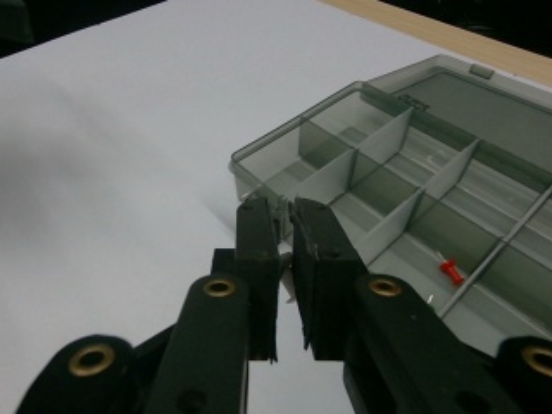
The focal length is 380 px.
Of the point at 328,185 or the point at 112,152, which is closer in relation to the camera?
the point at 328,185

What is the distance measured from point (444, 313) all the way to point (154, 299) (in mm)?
163

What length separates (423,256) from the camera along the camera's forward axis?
237 mm

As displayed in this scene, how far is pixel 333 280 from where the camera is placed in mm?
74

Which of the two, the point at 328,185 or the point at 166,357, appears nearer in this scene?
the point at 166,357

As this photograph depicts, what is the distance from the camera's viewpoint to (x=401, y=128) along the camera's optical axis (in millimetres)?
272

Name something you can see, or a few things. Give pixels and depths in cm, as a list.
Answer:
- organiser box (439, 214): 21.9 cm
- small red pin (452, 275): 22.5 cm

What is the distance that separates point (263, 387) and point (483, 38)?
1.513ft

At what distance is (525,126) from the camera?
0.314 m

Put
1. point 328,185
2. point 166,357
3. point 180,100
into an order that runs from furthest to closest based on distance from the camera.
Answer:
point 180,100 > point 328,185 > point 166,357

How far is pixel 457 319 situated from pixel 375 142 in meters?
0.119

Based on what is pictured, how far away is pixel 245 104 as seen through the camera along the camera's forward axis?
0.342 meters

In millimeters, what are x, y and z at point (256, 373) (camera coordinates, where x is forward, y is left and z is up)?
(192, 10, -85)

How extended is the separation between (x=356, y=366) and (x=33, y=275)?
0.229 metres

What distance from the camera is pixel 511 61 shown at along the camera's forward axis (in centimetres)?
41.4

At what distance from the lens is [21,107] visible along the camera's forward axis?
13.42 inches

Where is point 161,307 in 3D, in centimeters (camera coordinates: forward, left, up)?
(21.4, 6.7, -5.9)

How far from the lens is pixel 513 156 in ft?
0.771
